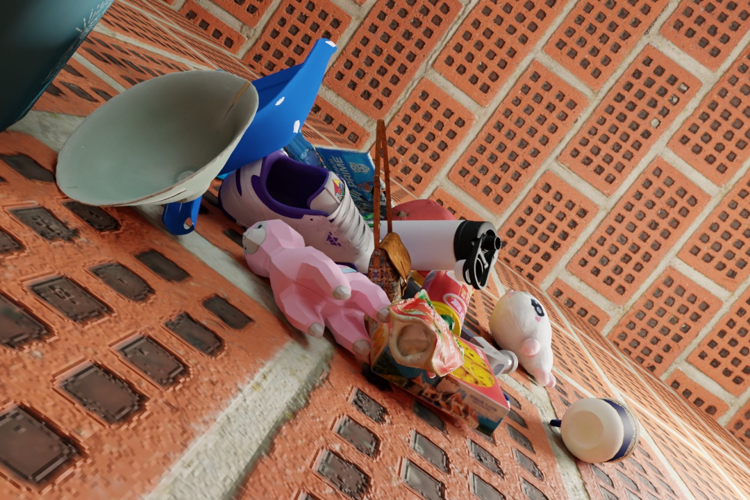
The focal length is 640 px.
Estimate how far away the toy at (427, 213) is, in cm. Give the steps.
Endpoints: (411, 200), (410, 294)
Real span: about 14.8 cm
Apparent span = sqrt((411 - 410)^2 + (294 - 200)^2) = 94 px
Depth = focal length * real span / apparent span = 640 * 14.8 / 94 = 100.8 cm
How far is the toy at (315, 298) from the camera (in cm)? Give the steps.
Endpoints: (245, 230), (382, 320)
Real span: about 15.8 cm
Apparent span = sqrt((382 - 245)^2 + (320 - 230)^2) = 164 px
Depth = focal length * real span / apparent span = 640 * 15.8 / 164 = 61.7 cm
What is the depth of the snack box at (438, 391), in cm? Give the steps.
Endpoints: (372, 332), (510, 408)
Real span: about 16.8 cm
Apparent span = sqrt((510 - 372)^2 + (408 - 332)^2) = 158 px
Depth = focal length * real span / apparent span = 640 * 16.8 / 158 = 68.1 cm
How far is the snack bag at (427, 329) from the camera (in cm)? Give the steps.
Endpoints: (397, 302), (443, 375)
Real span: about 8.4 cm
Apparent span = sqrt((443 - 397)^2 + (375 - 302)^2) = 86 px
Depth = focal length * real span / apparent span = 640 * 8.4 / 86 = 62.5 cm
